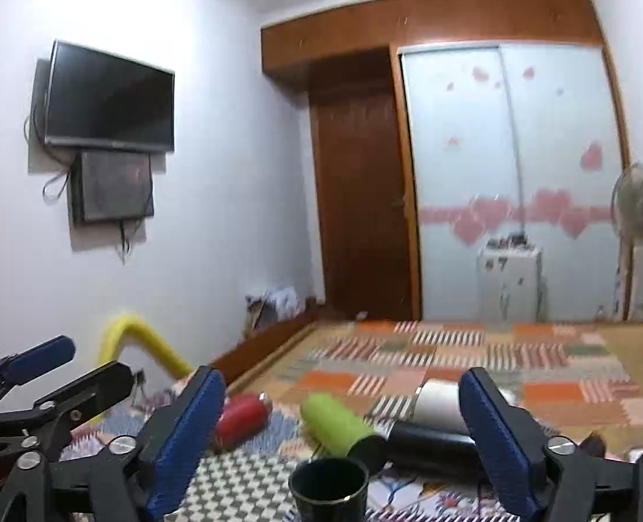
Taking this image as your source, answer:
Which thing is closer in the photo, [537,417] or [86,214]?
[537,417]

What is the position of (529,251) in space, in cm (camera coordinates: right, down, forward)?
(112.8, -6.2, 172.4)

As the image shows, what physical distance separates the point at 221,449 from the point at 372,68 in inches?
110.64

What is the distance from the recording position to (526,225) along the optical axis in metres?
2.004

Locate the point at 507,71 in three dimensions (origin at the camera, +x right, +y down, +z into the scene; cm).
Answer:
(118.5, -126.4, 188.5)

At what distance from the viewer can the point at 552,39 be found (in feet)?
5.519

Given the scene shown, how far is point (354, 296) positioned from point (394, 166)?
1179 millimetres

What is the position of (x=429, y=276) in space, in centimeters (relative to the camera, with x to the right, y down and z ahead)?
(71.3, 9.9, 231.7)

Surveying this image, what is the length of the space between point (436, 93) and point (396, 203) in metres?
1.019

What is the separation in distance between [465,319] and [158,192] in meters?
1.996

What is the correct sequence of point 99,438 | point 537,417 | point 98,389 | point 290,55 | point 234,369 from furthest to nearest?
point 290,55
point 234,369
point 537,417
point 99,438
point 98,389

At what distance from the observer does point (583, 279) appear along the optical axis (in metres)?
1.867

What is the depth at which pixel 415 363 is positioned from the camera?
115.7 centimetres

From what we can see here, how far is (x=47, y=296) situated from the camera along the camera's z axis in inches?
40.82

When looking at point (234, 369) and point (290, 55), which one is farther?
point (290, 55)

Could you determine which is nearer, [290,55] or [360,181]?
[290,55]

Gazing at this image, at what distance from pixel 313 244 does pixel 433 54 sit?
191.3cm

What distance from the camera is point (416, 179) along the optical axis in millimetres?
2270

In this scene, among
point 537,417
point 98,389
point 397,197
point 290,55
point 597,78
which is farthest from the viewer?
point 397,197

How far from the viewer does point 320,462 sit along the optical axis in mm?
311

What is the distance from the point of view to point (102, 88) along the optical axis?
3.813 feet

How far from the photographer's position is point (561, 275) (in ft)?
6.339

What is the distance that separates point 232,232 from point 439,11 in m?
2.065
